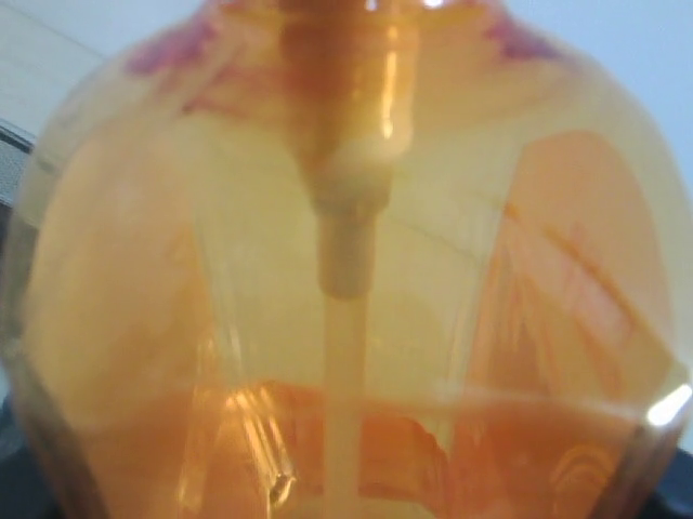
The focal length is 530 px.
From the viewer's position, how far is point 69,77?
365 millimetres

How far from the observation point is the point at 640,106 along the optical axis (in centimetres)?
34.4

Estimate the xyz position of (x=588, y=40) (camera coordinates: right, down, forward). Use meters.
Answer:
(0.148, -0.119, 0.326)

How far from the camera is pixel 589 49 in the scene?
12.97 inches

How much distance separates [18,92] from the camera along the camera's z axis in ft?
1.091

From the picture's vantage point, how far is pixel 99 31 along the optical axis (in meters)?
0.399

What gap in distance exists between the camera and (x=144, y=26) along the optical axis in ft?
1.274

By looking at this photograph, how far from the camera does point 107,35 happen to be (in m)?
0.399

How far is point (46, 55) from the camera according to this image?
370 millimetres

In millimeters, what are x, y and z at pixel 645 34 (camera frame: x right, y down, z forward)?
(177, -119, 316)
